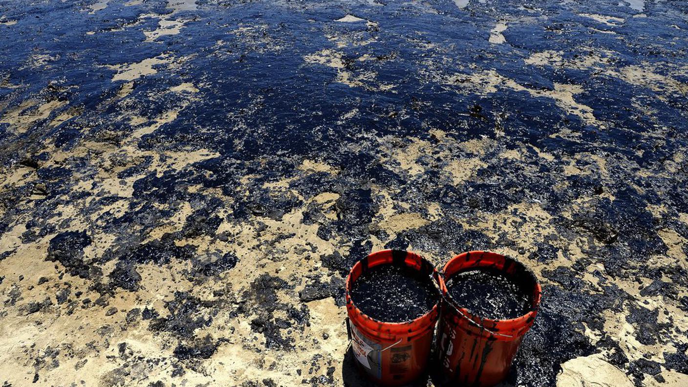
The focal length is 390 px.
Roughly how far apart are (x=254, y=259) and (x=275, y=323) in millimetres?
993

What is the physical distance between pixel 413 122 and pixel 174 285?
16.8ft

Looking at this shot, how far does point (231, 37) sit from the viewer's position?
1183cm

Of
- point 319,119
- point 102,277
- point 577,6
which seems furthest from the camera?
point 577,6

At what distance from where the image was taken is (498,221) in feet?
17.4

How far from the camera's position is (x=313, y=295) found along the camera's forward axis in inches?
172

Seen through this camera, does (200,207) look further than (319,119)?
No

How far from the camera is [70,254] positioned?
4910 mm

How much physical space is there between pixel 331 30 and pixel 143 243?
9.51 meters

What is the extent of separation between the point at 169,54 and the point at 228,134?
508 cm

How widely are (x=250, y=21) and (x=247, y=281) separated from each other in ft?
36.9

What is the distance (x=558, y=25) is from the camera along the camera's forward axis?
12.4m

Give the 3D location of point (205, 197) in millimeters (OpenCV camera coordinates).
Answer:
(-2065, 55, 5832)

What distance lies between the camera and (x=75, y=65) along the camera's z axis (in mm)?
10250

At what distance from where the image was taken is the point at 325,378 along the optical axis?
11.7 ft

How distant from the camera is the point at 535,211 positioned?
17.8 feet

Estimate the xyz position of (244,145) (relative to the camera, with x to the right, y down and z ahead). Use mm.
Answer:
(-1781, -853, 6980)

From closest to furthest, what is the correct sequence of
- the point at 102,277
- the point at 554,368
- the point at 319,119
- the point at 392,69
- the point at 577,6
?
1. the point at 554,368
2. the point at 102,277
3. the point at 319,119
4. the point at 392,69
5. the point at 577,6

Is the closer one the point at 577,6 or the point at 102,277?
the point at 102,277

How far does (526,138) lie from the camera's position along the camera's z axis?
7.05m

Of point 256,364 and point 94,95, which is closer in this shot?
point 256,364

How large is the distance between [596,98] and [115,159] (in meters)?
9.48

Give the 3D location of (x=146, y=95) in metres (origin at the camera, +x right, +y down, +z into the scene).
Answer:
(-4.37, -2.17, 8.62)
